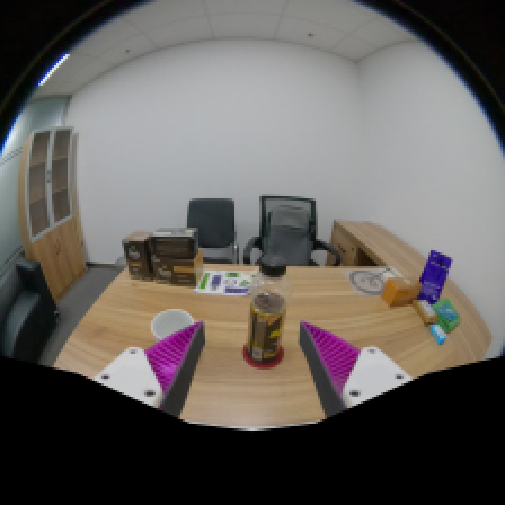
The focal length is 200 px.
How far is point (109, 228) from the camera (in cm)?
173.9
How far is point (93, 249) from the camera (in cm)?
181.8
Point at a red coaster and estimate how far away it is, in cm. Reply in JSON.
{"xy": [280, 357], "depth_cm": 37.4}
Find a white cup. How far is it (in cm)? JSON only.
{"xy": [163, 325], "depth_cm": 35.7}
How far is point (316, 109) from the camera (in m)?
1.375
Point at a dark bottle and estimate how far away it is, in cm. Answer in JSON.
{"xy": [271, 287], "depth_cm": 28.5}
